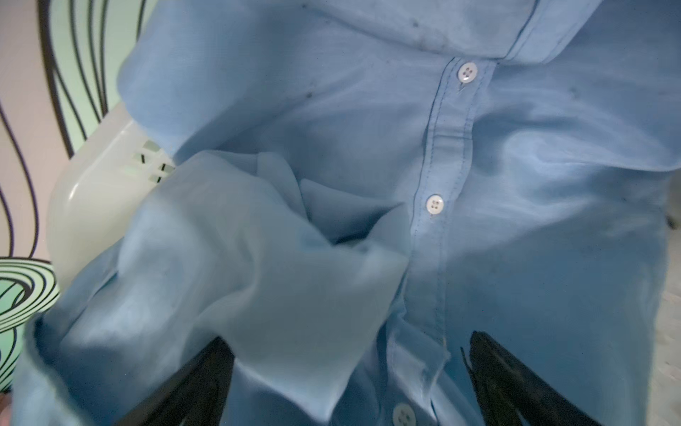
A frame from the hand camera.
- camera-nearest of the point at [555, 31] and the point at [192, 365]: the point at [192, 365]
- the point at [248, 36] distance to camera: 11.6 centimetres
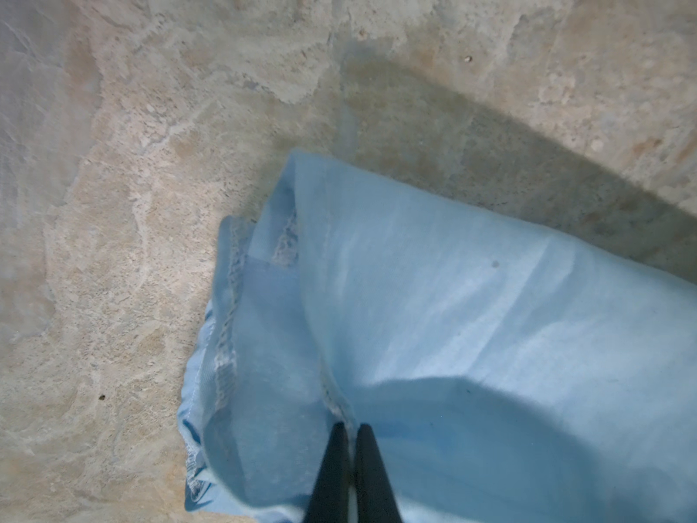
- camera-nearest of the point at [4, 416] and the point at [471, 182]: the point at [471, 182]
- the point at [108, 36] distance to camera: 12.1 centimetres
